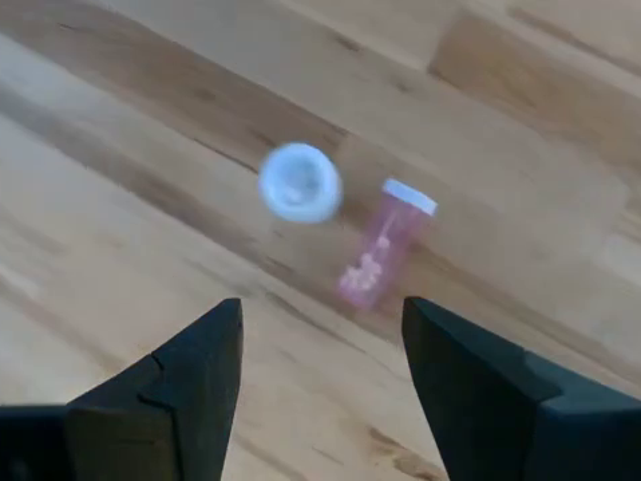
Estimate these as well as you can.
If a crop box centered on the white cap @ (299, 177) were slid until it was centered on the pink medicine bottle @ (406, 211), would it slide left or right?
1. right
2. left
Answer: 1. right
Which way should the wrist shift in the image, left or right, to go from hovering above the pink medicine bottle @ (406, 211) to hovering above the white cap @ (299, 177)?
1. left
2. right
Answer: 1. left
